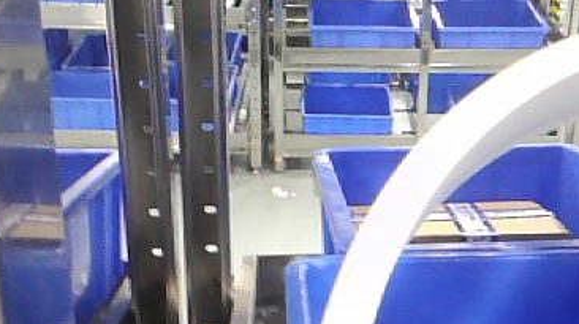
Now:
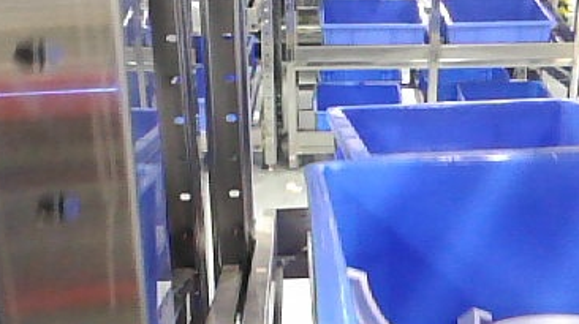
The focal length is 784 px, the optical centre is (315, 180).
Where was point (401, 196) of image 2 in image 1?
[393, 296]
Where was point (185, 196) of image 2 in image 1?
[157, 254]
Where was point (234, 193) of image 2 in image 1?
[211, 248]
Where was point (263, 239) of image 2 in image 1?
[241, 299]
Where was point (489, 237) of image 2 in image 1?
out of view
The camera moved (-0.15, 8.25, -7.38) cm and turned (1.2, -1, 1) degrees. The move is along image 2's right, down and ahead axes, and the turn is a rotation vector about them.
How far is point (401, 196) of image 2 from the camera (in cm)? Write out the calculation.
Same point in image 1: (393, 296)
Lens distortion: small
Corrected for the turn = (393, 296) rotated by (-1.2, 1, -1) degrees = (409, 312)
Shift in y = 312 - 196 = 116 px
Pixels from centre = 312 - 180 = 132 px
Depth = (focal length * move down - pixels from centre * move ahead) / shift = (784 * 8.25 - 132 * (-7.38)) / 116 = (6468 - (-974.16)) / 116 = 7442.16 / 116 = 64.2 cm
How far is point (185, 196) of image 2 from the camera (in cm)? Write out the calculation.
Same point in image 1: (157, 254)
Lens distortion: small
Corrected for the turn = (157, 254) rotated by (-1.2, 1, -1) degrees = (172, 273)
Shift in y = 273 - 196 = 77 px
Pixels from centre = 273 - 180 = 93 px
Depth = (focal length * move down - pixels from centre * move ahead) / shift = (784 * 8.25 - 93 * (-7.38)) / 77 = (6468 - (-686.34)) / 77 = 7154.34 / 77 = 92.9 cm
